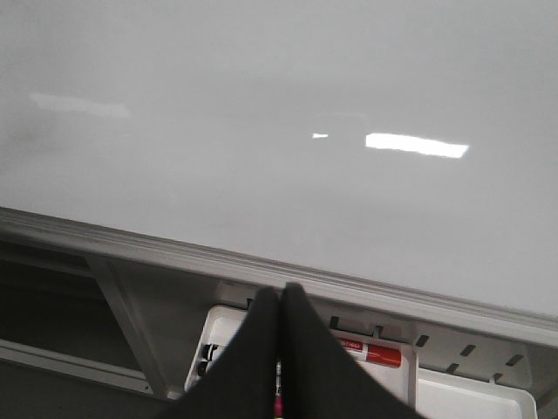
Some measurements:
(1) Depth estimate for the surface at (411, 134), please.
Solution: 25.1 cm
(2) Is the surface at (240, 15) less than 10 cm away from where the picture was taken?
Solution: No
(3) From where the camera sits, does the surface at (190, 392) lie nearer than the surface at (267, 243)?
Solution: Yes
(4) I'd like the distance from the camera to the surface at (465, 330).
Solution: 26.9 cm
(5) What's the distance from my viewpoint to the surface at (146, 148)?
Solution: 28.4 cm
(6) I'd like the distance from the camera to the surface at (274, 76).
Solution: 25.9 cm
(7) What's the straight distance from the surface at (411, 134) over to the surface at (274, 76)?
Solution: 8.9 cm
